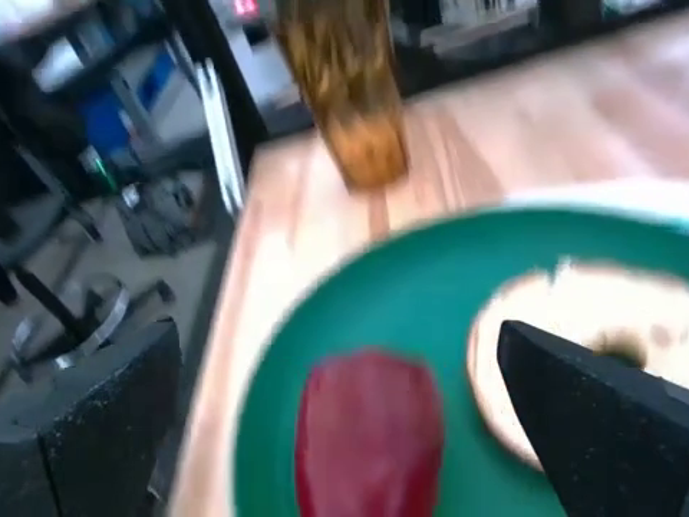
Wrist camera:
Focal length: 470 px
gripper to the red pepper: go left or go right? Answer: right
What up/down adjustment of the end effector, in its own frame, centers it on the red pepper? Answer: down by 6.9 cm
Figure out the distance from the fingertips to the bagel. Answer: 17.4 cm
